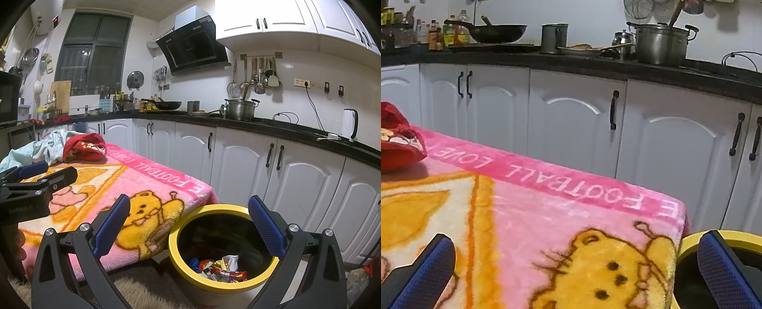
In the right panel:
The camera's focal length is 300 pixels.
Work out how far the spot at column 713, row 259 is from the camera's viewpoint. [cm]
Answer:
Roughly 9.5cm
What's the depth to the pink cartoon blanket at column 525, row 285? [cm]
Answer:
Roughly 25.9cm
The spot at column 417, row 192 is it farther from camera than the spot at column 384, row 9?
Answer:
No
